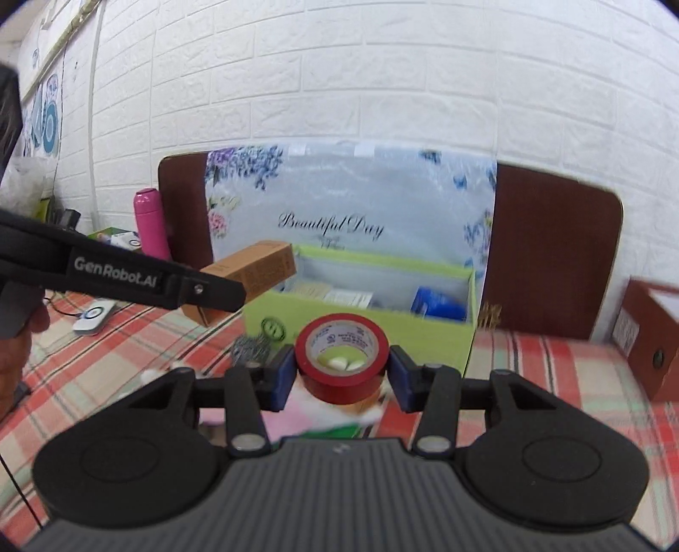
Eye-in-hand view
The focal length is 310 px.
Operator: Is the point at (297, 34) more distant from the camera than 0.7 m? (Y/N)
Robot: N
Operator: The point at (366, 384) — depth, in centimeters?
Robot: about 12.2 cm
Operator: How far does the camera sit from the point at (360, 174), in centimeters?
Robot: about 43.7 cm
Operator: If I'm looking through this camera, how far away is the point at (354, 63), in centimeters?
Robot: about 39.8 cm
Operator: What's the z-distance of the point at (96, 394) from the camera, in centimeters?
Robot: about 28.2 cm
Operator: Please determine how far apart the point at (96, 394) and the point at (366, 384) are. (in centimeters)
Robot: about 36.6 cm
